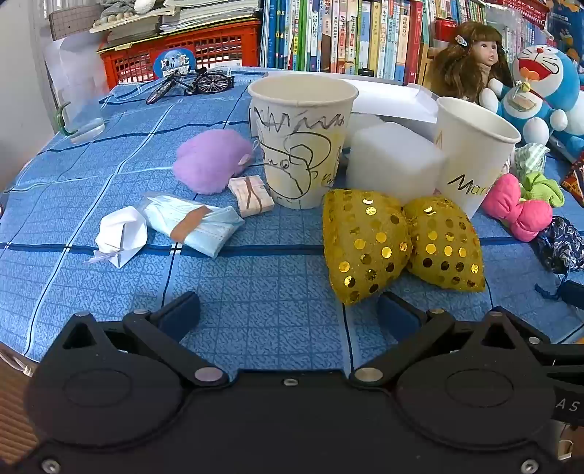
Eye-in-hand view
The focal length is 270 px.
* **less depth (pixel (144, 415) vs pixel (160, 75)):** pixel (144, 415)
* **camera depth of pixel (374, 83):** 17.4 inches
* **camera range to pixel (448, 184):** 7.4 inches
* **pixel (144, 415) to pixel (262, 62) straight line:** 24.6 inches
* **estimated 3D distance, pixel (90, 285) to pixel (374, 83):** 20.5 inches
* **depth at pixel (262, 62):** 20.3 inches
* **pixel (302, 324) range from camera:** 5.6 inches
* **pixel (90, 285) depth:** 6.0 inches
